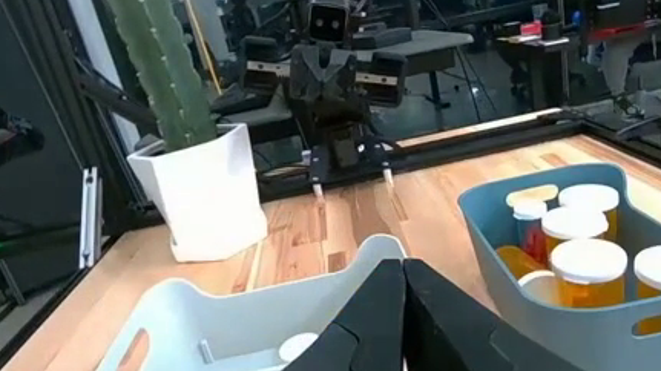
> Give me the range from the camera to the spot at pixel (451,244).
51.1 centimeters
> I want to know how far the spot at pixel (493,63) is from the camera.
360.0 centimeters
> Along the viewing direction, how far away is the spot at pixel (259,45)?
57.1 centimeters
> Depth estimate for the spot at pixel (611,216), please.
37.3 centimeters
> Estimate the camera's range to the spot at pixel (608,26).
215.9 centimeters
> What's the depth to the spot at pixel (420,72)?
111.5 centimeters
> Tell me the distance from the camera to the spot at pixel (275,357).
39.8 centimeters
